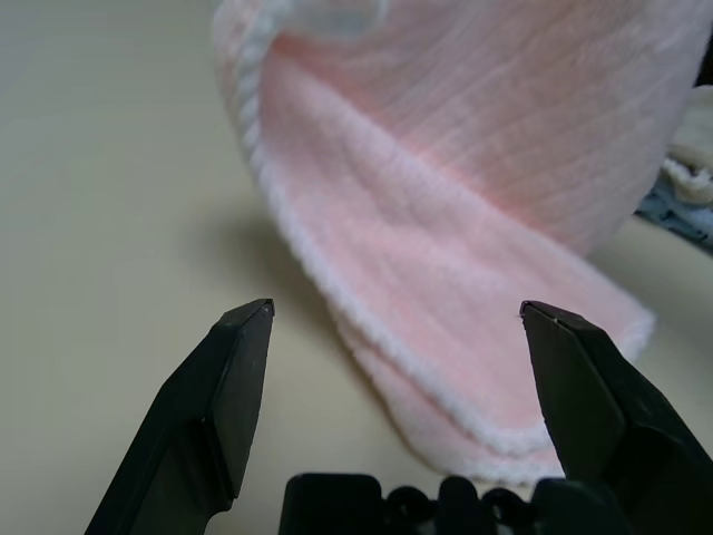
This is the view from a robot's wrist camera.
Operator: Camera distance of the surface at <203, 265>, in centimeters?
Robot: around 24.1 cm
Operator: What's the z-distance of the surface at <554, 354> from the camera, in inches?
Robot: around 3.9 in
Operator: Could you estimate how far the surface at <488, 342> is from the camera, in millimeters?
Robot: around 233 mm
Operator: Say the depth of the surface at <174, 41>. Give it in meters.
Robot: around 0.469 m
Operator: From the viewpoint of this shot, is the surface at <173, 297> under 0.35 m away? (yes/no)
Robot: yes
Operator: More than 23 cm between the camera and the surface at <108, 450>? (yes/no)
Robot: no
